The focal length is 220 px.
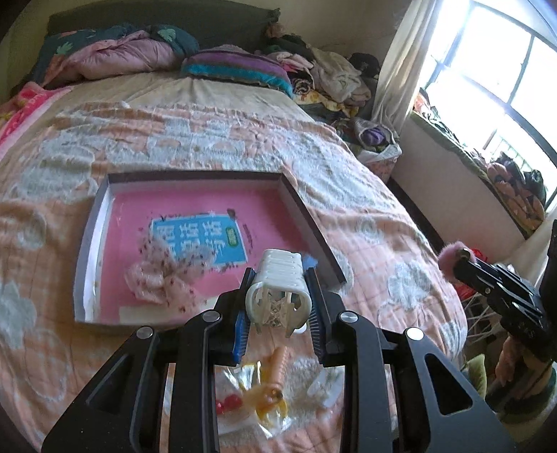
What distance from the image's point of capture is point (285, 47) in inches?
50.59

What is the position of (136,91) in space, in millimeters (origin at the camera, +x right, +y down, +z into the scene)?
(-554, -519, 605)

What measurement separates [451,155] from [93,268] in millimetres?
1899

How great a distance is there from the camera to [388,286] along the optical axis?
1.074ft

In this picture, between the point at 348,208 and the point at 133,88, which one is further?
the point at 133,88

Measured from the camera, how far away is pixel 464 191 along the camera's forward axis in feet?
3.851

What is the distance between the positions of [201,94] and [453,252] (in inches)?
34.62

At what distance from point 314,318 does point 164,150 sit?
0.437 meters

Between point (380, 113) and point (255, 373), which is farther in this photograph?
point (380, 113)

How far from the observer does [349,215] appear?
403 mm

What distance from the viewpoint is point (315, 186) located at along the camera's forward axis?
0.457m

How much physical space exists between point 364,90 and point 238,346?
6.483ft

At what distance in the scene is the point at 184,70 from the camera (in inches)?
31.86

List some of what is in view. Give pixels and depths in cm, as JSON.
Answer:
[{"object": "spotted fabric bow", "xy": [164, 277], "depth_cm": 20.2}, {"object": "peach clip", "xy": [279, 363], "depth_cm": 19.1}, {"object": "shallow box", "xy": [308, 223], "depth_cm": 32.8}]

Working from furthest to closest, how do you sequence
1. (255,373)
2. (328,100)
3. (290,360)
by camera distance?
(328,100) → (290,360) → (255,373)

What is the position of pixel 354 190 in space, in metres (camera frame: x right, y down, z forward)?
(0.180, -0.084, 0.499)

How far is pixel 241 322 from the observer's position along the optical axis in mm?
80

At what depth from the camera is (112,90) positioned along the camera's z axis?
0.576 m
